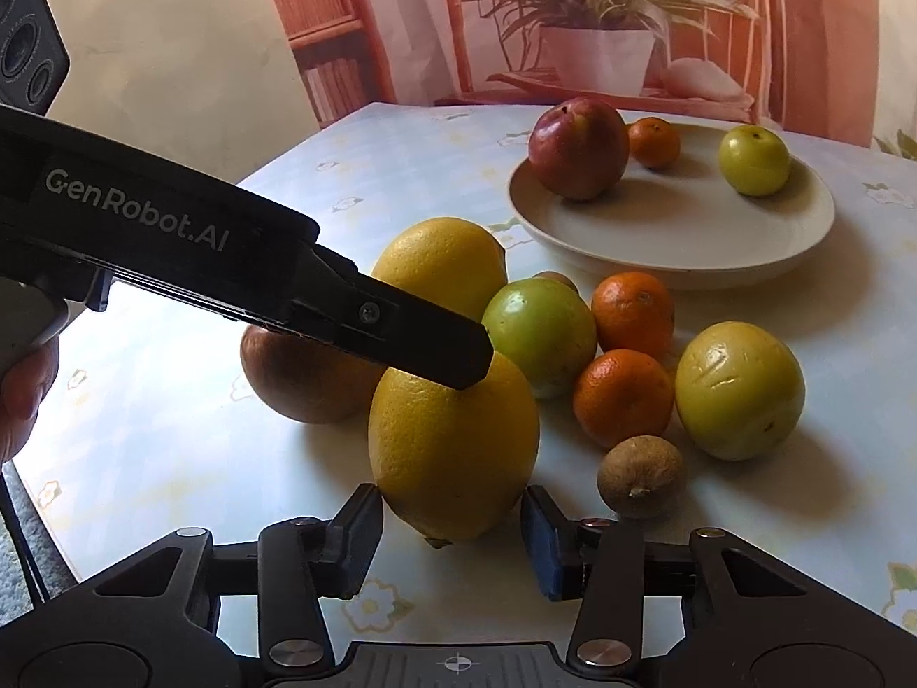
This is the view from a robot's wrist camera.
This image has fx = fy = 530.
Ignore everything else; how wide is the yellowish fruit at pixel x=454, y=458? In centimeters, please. 4.4 cm
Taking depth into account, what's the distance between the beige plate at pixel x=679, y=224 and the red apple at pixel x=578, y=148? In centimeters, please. 7.3 cm
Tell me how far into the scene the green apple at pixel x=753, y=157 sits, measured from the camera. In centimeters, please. 25.8 cm
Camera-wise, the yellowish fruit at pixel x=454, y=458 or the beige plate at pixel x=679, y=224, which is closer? the yellowish fruit
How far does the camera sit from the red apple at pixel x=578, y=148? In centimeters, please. 27.7 cm
